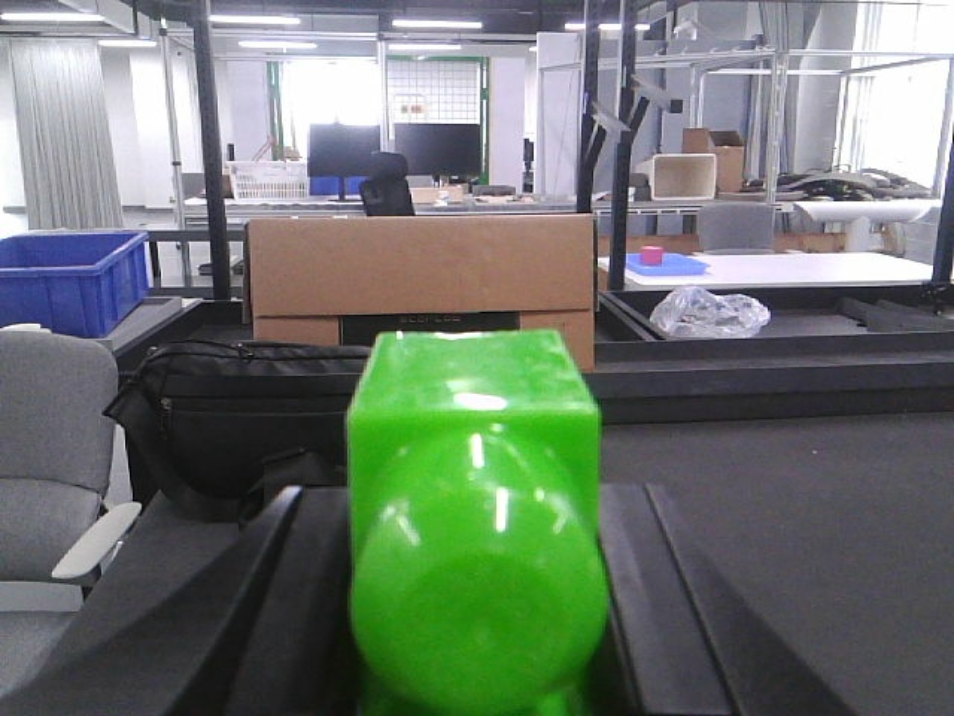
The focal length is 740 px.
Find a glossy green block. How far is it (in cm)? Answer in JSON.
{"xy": [474, 494], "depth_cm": 7.8}
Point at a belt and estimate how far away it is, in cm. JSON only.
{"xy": [835, 509], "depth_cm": 77.8}
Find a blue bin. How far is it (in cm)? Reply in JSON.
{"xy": [67, 275], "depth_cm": 138.8}
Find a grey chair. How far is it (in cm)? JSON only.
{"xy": [52, 449], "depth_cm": 113.2}
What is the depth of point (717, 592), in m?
0.083
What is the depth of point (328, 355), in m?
0.843
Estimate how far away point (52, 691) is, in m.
0.064
